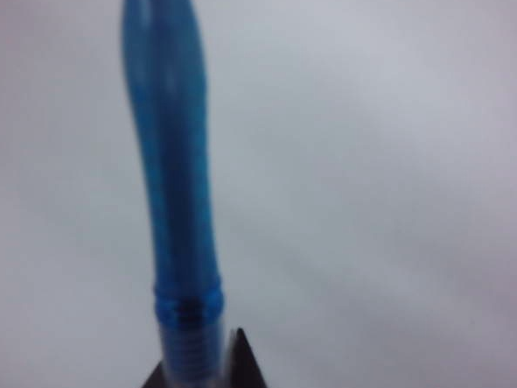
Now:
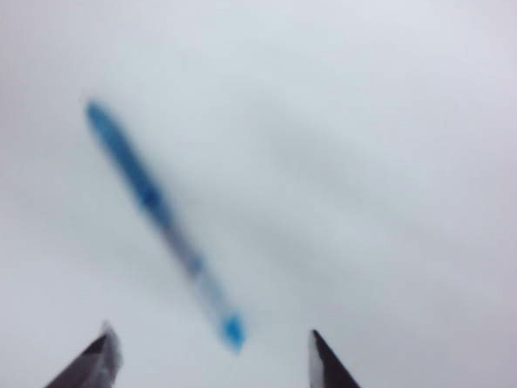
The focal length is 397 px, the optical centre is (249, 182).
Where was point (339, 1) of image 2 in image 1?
[422, 85]
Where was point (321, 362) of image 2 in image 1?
on the gripper
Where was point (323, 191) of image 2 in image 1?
[384, 246]
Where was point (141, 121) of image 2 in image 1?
[228, 163]
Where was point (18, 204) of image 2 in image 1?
[100, 223]
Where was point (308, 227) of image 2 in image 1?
[366, 277]
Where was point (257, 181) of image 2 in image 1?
[325, 230]
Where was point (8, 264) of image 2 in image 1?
[77, 278]
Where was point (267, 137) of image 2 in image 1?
[340, 191]
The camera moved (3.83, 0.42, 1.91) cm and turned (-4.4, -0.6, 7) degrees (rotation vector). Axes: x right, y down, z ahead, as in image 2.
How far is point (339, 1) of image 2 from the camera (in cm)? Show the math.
Match in image 1: (422, 85)
Lens distortion: small
Without the rotation = (422, 85) rotated by (4.4, 0.6, -7) degrees = (416, 30)
Parallax in x = 416 - 339 = 77 px
Pixels from centre = 416 - 249 = 167 px
Depth = (focal length * move right - pixels from centre * move ahead) / parallax = (397 * 3.83 - 167 * 1.91) / 77 = (1520.51 - 318.97) / 77 = 1201.54 / 77 = 15.6 cm
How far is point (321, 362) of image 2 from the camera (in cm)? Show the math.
Match in image 1: it moves with the camera, so can't triangulate
Depth by eye ≈ 8.6 cm
